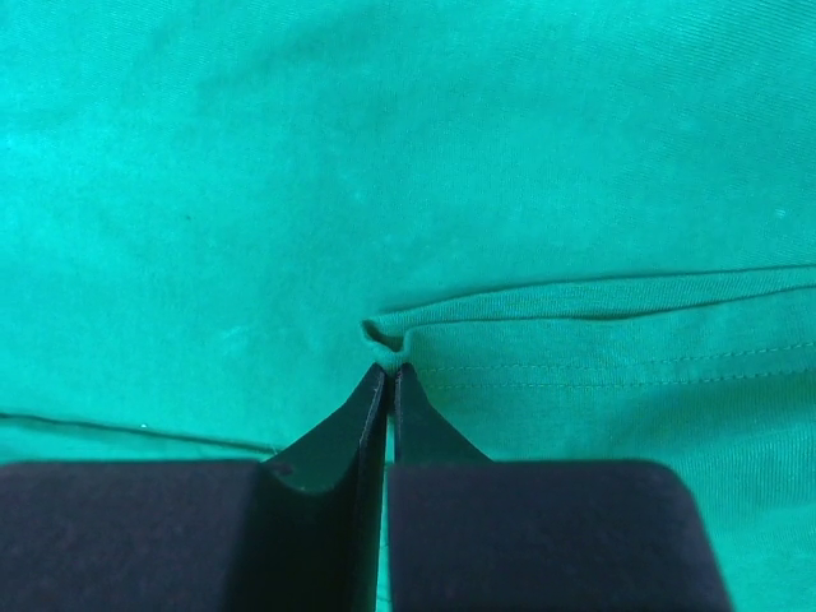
**Question:** How far does the green cloth seen at (553, 198) sit to either side of the jaws, in cm?
**Answer:** right: 4.5

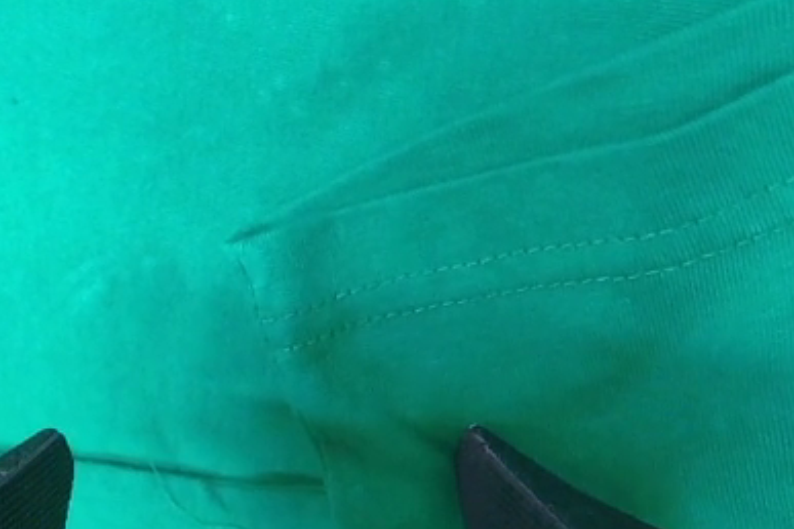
**Question:** How far does the green cloth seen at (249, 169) sit to either side of the jaws, in cm?
**Answer:** left: 0.2

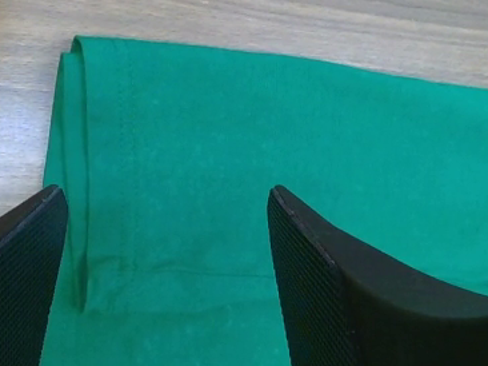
**Question:** How far does the green cloth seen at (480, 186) sit to either side of the jaws, in cm?
**Answer:** right: 16.1

